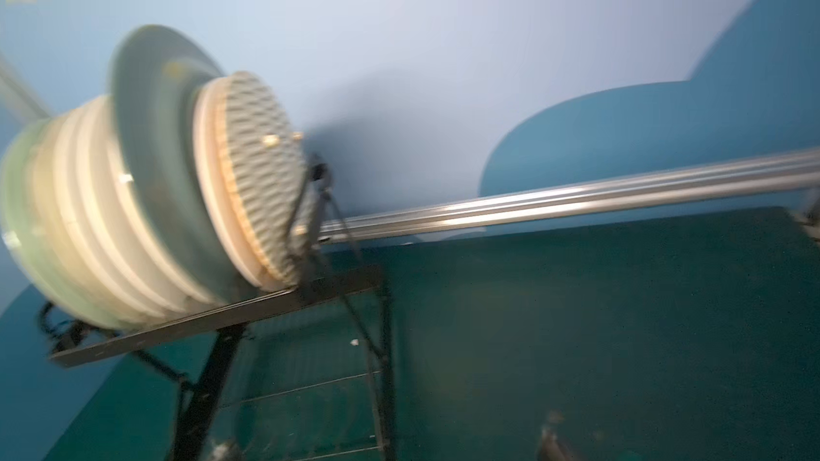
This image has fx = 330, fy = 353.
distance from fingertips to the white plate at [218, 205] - 19.0 cm.
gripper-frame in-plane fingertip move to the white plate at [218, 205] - Left 10.7 cm, up 2.3 cm.
